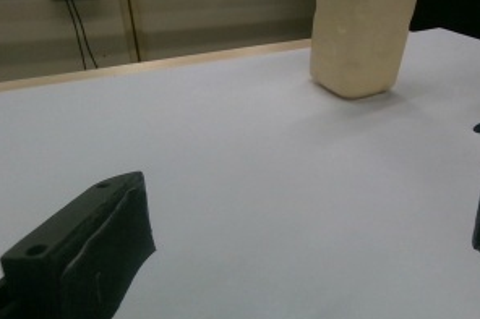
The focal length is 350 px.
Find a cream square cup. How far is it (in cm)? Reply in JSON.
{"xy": [362, 20], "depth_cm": 32.8}
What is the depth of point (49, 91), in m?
0.36
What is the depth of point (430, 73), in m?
0.47
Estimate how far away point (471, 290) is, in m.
0.19
